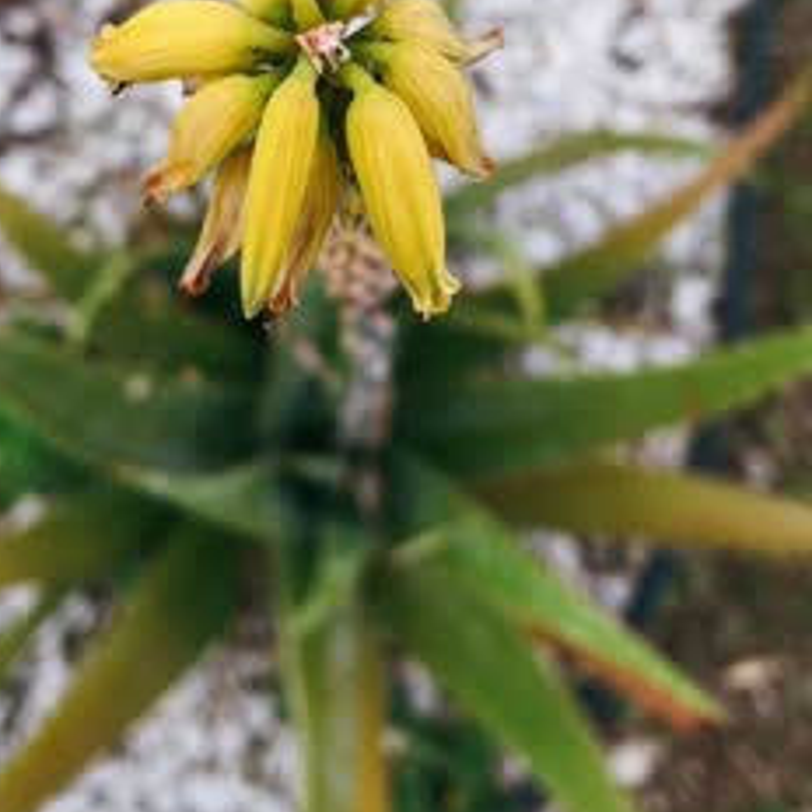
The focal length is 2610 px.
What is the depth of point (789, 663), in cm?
203.7
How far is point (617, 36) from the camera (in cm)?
205.5
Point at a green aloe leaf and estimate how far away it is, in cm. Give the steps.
Pixel: (547, 607)
Edge pixels: (418, 505), (719, 719)
Apparent span = √((719 − 418)² + (719 − 505)²) = 369 px
Physical span ≈ 19.8 cm
Distance = focal length × physical span / apparent span = 2610 × 19.8 / 369 = 140.0 cm
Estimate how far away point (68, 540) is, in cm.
151.8
